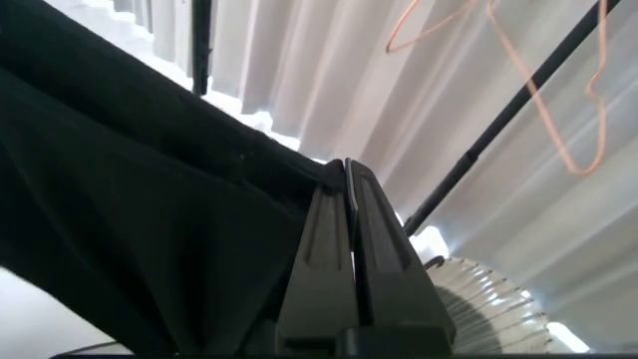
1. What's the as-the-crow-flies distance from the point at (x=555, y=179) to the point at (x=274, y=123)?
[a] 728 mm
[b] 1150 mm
b
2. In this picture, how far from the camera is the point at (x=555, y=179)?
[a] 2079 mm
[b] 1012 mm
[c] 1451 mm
b
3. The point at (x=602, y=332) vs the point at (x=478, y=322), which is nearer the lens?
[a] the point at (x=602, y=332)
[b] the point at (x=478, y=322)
b
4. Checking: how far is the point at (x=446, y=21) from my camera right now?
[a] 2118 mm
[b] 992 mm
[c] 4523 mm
b
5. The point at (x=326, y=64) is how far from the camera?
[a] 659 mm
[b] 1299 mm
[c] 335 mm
b
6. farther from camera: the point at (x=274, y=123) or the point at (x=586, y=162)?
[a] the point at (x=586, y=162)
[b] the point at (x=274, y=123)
b
